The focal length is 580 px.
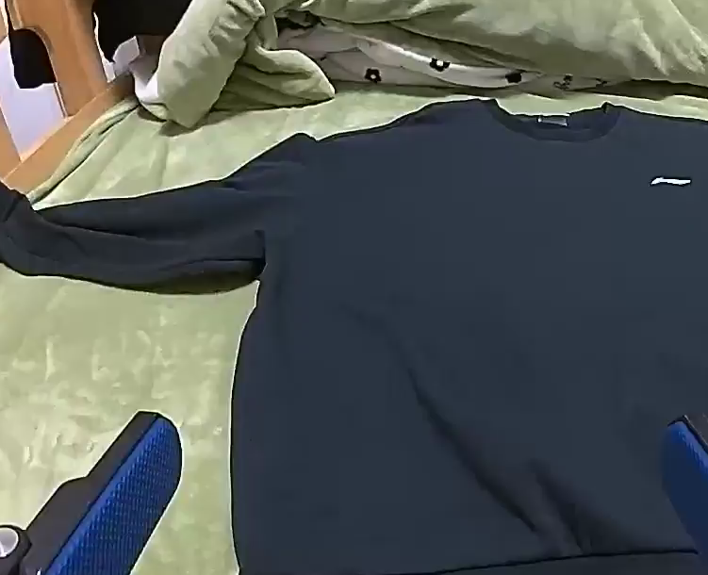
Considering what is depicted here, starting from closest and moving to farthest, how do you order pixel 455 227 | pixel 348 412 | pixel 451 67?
1. pixel 348 412
2. pixel 455 227
3. pixel 451 67

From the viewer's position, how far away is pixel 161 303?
0.512m

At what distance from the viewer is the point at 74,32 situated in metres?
0.768

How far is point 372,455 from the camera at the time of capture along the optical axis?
34.6cm

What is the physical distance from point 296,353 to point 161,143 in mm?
503

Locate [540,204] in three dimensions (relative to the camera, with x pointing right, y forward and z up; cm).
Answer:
(17.8, 53.2, 7.9)

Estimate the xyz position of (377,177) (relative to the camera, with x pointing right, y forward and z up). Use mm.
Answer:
(23, 589, 113)

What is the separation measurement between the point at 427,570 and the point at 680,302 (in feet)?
0.947

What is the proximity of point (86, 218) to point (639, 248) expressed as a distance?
0.579 meters

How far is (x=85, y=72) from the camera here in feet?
2.671

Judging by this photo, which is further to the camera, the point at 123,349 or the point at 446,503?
the point at 123,349

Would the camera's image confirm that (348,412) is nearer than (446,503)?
No

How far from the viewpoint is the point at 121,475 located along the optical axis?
0.306 feet

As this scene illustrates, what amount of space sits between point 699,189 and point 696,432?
52.9cm

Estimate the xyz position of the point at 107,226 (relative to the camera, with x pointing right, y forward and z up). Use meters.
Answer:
(-0.274, 0.599, 0.063)

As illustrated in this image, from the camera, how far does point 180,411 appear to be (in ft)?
1.348

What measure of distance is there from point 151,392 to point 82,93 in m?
0.609

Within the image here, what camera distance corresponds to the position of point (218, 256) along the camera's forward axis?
0.524 m

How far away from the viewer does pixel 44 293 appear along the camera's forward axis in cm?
54.7

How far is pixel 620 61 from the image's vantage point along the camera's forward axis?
2.162 ft

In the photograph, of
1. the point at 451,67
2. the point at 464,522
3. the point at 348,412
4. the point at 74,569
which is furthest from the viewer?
the point at 451,67

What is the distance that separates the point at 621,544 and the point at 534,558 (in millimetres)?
50

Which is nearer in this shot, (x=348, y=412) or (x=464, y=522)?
(x=464, y=522)
